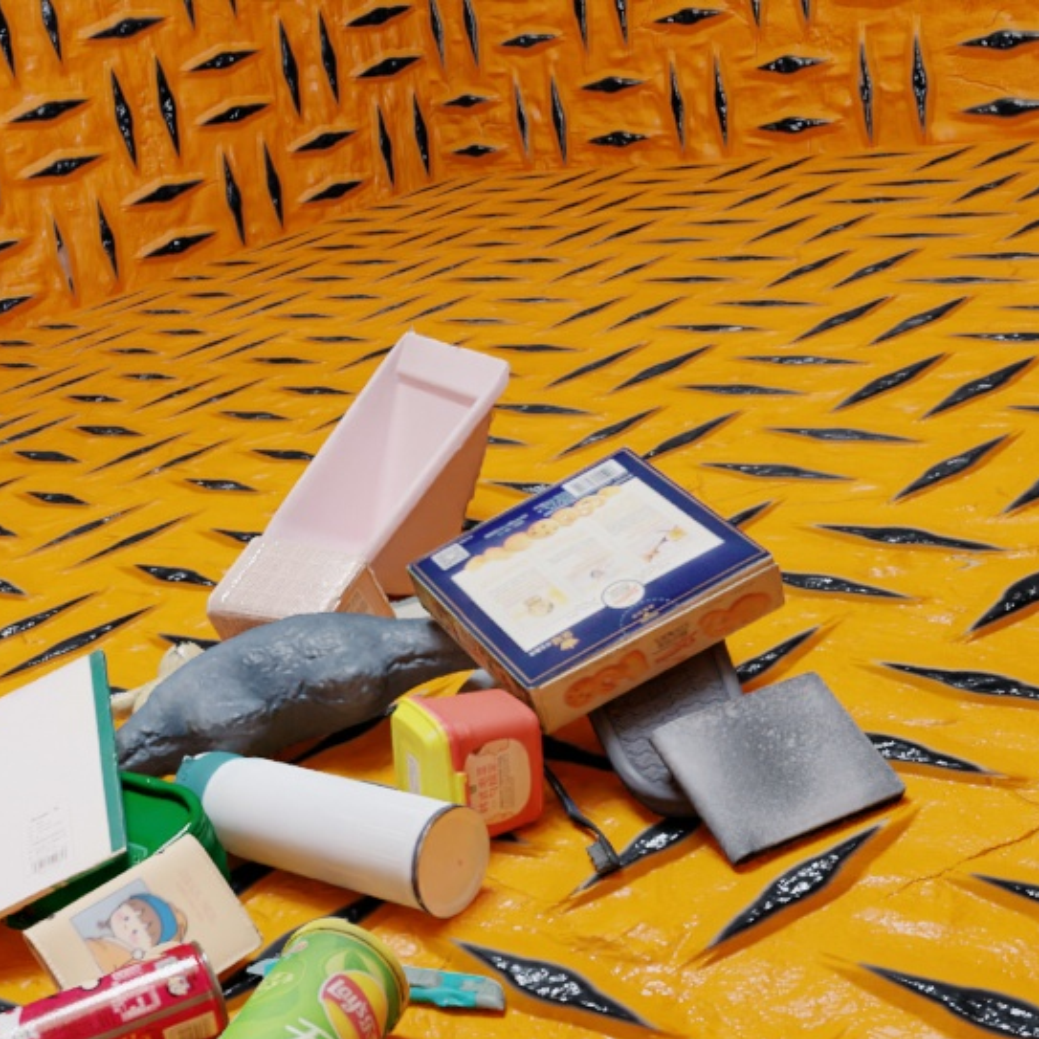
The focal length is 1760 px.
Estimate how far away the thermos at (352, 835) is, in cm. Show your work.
Edge pixels: (175, 775), (487, 869)
True span parallel to the image plane ≈ 20.1 cm
Apparent span = √((487 - 175)² + (869 - 775)²) = 326 px
Depth = focal length × true span / apparent span = 1760 × 20.1 / 326 = 108.5 cm
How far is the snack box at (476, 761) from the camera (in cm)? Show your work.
Edge pixels: (393, 764), (544, 764)
True span parallel to the image plane ≈ 9.4 cm
Apparent span = 544 - 393 = 151 px
Depth = focal length × true span / apparent span = 1760 × 9.4 / 151 = 109.6 cm
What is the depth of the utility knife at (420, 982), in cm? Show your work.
Edge pixels: (249, 966), (504, 1000)
True span parallel to the image plane ≈ 14.1 cm
Apparent span = √((504 - 249)² + (1000 - 966)²) = 257 px
Depth = focal length × true span / apparent span = 1760 × 14.1 / 257 = 96.6 cm
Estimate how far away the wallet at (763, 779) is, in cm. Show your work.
Edge pixels: (688, 799), (861, 729)
True span parallel to the image plane ≈ 10.9 cm
Apparent span = √((861 - 688)² + (799 - 729)²) = 187 px
Depth = focal length × true span / apparent span = 1760 × 10.9 / 187 = 102.6 cm
